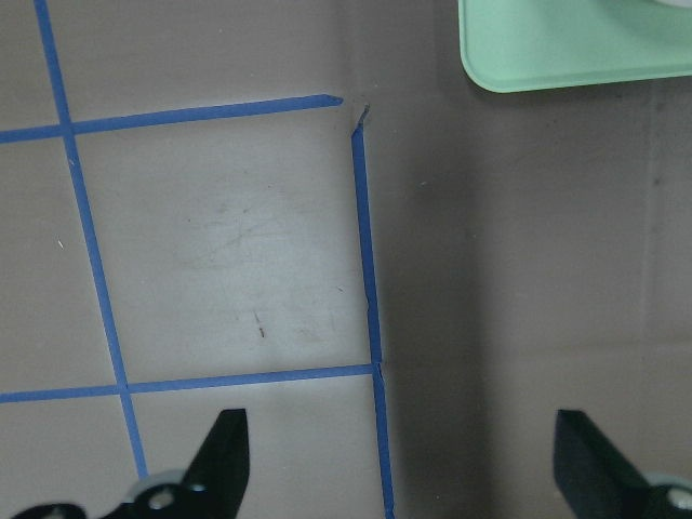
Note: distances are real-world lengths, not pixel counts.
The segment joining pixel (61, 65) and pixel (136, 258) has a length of 17 cm.
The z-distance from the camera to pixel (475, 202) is 43 cm.
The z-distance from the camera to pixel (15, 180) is 43 cm.
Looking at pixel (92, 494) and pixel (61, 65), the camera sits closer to pixel (61, 65).
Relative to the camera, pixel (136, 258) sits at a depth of 45 cm.
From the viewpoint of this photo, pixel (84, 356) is 47 cm away.
